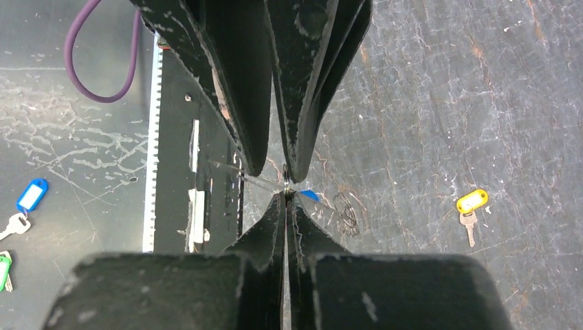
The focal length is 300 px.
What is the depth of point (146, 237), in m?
0.397
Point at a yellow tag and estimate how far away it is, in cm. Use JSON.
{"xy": [474, 199], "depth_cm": 41.9}
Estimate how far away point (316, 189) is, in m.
0.412
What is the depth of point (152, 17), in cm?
8.6
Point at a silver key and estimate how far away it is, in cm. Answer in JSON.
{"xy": [468, 219], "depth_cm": 42.0}
